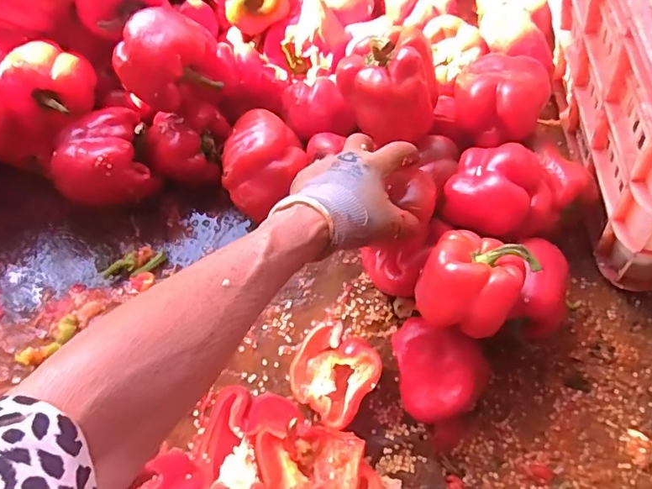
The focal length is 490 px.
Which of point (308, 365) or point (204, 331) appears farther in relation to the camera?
point (308, 365)

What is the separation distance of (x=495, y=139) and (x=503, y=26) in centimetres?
14.9

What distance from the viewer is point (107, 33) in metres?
0.599

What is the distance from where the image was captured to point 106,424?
221 mm

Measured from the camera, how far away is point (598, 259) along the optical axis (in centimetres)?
53.5

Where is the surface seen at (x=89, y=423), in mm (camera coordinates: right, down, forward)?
(-104, 79, 215)

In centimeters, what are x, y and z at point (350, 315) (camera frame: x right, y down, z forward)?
(2.7, 7.6, 52.1)

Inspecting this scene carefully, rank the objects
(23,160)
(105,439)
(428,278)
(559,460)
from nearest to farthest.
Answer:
(105,439) → (428,278) → (559,460) → (23,160)

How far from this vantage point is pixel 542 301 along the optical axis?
1.455ft

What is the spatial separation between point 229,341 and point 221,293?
28 mm

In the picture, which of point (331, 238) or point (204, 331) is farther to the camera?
point (331, 238)

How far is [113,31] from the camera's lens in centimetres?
60.3

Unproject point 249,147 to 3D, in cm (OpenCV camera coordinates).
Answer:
(-7.9, -10.0, 50.1)

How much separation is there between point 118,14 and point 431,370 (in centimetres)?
54.5

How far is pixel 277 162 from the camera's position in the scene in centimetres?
51.1

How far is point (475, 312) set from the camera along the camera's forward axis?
0.393 metres

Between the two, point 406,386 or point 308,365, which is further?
point 308,365

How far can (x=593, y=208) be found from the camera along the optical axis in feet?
1.749

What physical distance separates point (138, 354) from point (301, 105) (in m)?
0.371

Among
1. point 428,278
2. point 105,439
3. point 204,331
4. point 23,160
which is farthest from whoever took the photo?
point 23,160

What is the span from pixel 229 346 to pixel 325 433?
0.204 m

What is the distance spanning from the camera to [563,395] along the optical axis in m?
0.490

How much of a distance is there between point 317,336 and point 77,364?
0.299m
